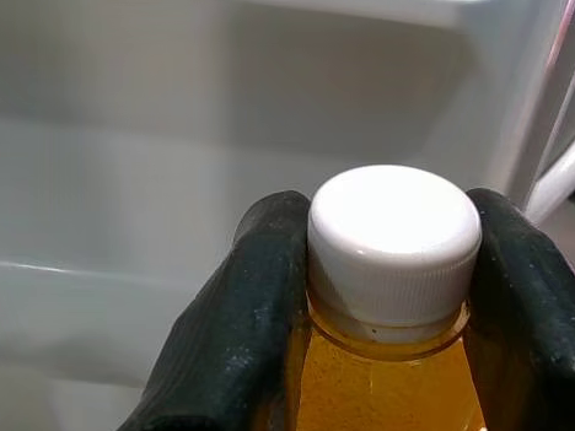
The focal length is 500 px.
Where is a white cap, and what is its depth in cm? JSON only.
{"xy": [393, 229], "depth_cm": 7.5}
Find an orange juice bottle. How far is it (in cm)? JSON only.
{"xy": [390, 415], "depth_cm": 8.8}
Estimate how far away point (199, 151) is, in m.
0.245
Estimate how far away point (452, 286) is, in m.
0.075
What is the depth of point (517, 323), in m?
0.065
